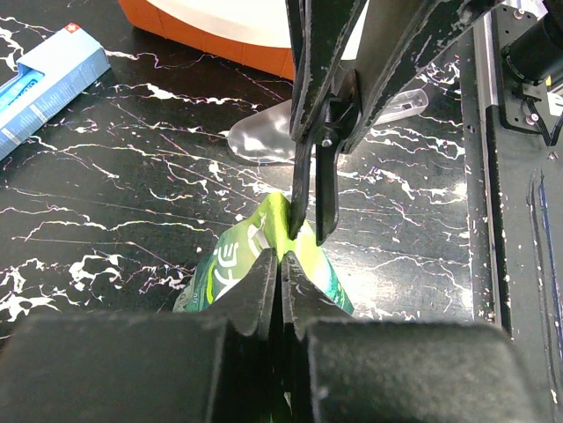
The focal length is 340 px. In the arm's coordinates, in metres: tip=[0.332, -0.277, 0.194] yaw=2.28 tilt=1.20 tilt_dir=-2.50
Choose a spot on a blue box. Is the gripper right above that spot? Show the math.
Blue box: pixel (48, 84)
Where the gripper would land: (244, 297)
Offset right in the picture ≈ -0.185 m
Offset up in the picture ≈ 0.175 m
Picture right, in the arm's axes = (cos(yaw), sin(yaw)) = (cos(2.28), sin(2.28)) = (-0.651, 0.759)
Picture up, in the arm's axes = (-sin(yaw), cos(yaw)) = (-0.759, -0.651)
Move = offset right * picture right + offset up * picture up = -0.185 * (-0.651, 0.759) + 0.175 * (-0.759, -0.651) = (-0.012, -0.254) m
Goal = tip + move = (0.332, -0.277) + (-0.012, -0.254) = (0.320, -0.531) m
Length of the move = sqrt((-0.012)^2 + (-0.254)^2) = 0.254 m
Lined up (within 0.02 m)? 0.254 >= 0.02, so no
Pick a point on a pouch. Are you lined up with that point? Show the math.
Pouch: pixel (230, 264)
Where the gripper would land: (244, 297)
Offset right in the picture ≈ -0.020 m
Offset up in the picture ≈ 0.001 m
Picture right, in the arm's axes = (cos(yaw), sin(yaw)) = (cos(2.28), sin(2.28)) = (-0.651, 0.759)
Picture up, in the arm's axes = (-sin(yaw), cos(yaw)) = (-0.759, -0.651)
Move = offset right * picture right + offset up * picture up = -0.020 * (-0.651, 0.759) + 0.001 * (-0.759, -0.651) = (0.012, -0.016) m
Goal = tip + move = (0.332, -0.277) + (0.012, -0.016) = (0.344, -0.293) m
Length of the move = sqrt(0.012^2 + (-0.016)^2) = 0.02000 m
Lined up (within 0.02 m)? 0.02000 >= 0.02, so no
